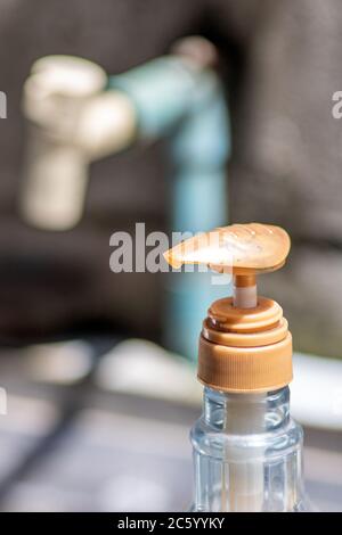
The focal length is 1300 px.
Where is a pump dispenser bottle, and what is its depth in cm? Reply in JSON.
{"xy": [245, 380], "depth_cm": 43.4}
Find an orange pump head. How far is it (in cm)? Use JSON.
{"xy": [244, 315], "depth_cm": 43.6}
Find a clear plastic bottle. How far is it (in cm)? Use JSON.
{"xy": [247, 453], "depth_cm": 46.5}
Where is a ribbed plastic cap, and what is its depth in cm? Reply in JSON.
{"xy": [245, 347], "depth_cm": 43.3}
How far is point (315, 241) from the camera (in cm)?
65.2
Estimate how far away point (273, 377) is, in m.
0.44
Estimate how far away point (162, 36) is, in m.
0.65
